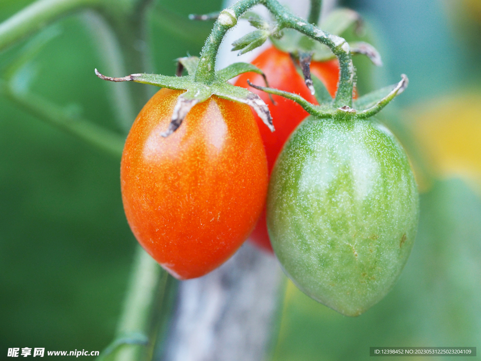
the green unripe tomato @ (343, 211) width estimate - 29 millimetres
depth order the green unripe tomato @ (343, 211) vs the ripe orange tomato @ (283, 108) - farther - the ripe orange tomato
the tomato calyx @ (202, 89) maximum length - 31 millimetres
